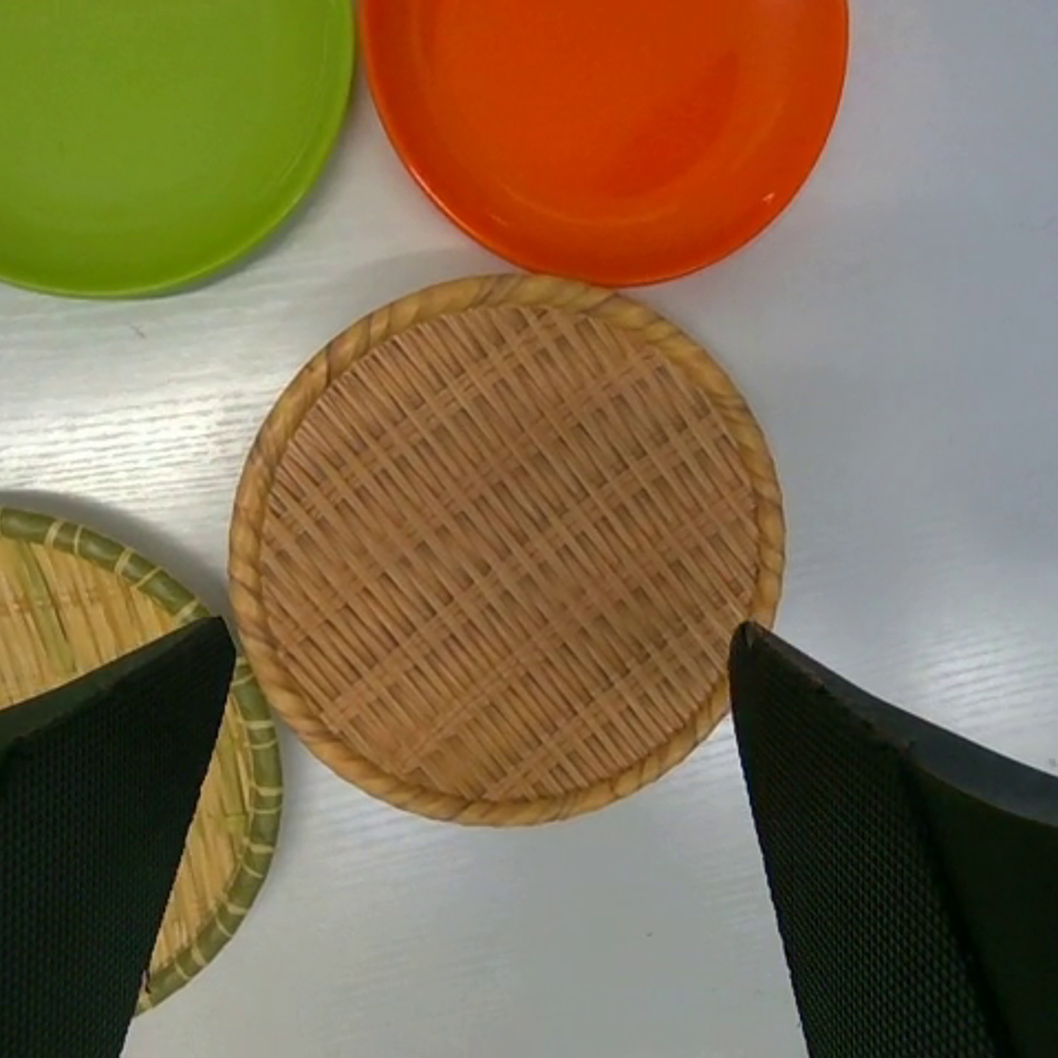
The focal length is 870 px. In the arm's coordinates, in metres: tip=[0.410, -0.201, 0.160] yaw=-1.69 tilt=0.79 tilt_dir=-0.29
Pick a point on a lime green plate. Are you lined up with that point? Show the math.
Lime green plate: pixel (95, 148)
Spot straight below the gripper: (422, 545)
Error right in the image: about -0.095 m
Error up in the image: about 0.117 m
Image right, in the arm's axes = (cos(yaw), sin(yaw)) = (cos(-1.69), sin(-1.69)) = (-0.119, -0.993)
Image up, in the arm's axes = (-sin(yaw), cos(yaw)) = (0.993, -0.119)
Move = error right * image right + error up * image up = -0.095 * (-0.119, -0.993) + 0.117 * (0.993, -0.119) = (0.127, 0.080) m
Goal = tip + move = (0.410, -0.201) + (0.127, 0.080) = (0.537, -0.121) m
Length of the move = sqrt(0.127^2 + 0.080^2) = 0.150 m
Lined up (within 0.02 m)? 0.150 >= 0.02, so no
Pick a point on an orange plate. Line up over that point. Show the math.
Orange plate: pixel (613, 142)
Spot straight below the gripper: (422, 545)
Error right in the image: about 0.060 m
Error up in the image: about 0.127 m
Image right, in the arm's axes = (cos(yaw), sin(yaw)) = (cos(-1.69), sin(-1.69)) = (-0.119, -0.993)
Image up, in the arm's axes = (-sin(yaw), cos(yaw)) = (0.993, -0.119)
Move = error right * image right + error up * image up = 0.060 * (-0.119, -0.993) + 0.127 * (0.993, -0.119) = (0.119, -0.075) m
Goal = tip + move = (0.410, -0.201) + (0.119, -0.075) = (0.529, -0.276) m
Length of the move = sqrt(0.119^2 + (-0.075)^2) = 0.141 m
Already lined up (within 0.02 m)? 0.141 >= 0.02, so no
